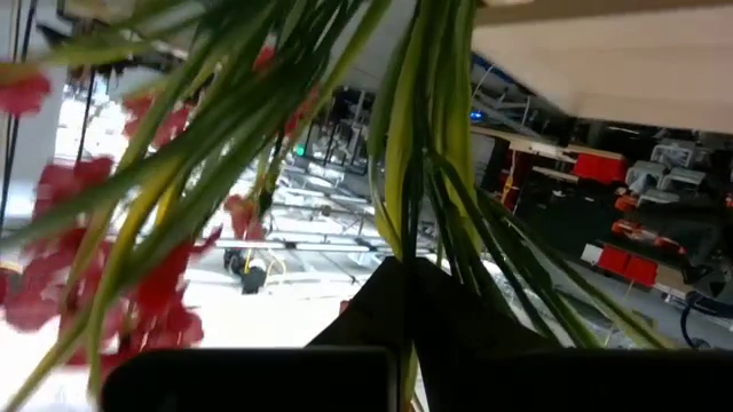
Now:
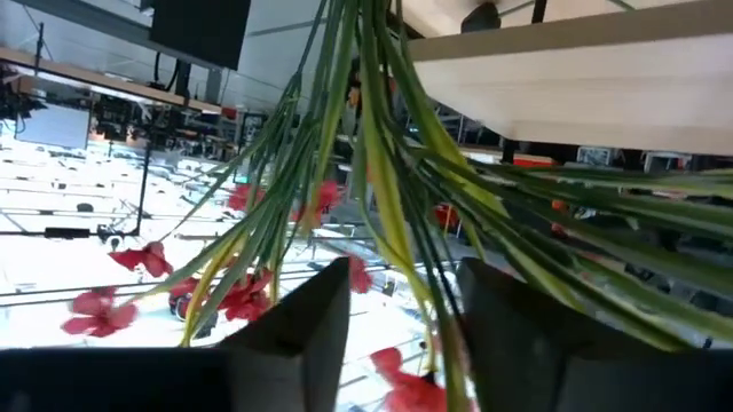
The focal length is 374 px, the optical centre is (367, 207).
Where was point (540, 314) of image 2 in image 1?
on the gripper
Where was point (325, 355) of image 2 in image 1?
on the gripper
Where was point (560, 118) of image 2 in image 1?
[624, 95]
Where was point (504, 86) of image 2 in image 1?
[567, 57]
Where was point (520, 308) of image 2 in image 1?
on the gripper
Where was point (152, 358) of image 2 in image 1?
on the gripper
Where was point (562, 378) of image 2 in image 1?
on the gripper
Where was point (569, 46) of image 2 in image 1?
[630, 16]
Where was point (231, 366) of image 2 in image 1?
on the gripper
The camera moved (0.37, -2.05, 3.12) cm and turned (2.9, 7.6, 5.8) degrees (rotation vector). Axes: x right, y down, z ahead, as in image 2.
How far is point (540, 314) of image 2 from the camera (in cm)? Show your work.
Match in image 1: it moves with the camera, so can't triangulate
Depth by eye: about 7.0 cm
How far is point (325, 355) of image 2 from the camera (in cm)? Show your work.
Match in image 1: it moves with the camera, so can't triangulate
Depth by eye: about 7.3 cm
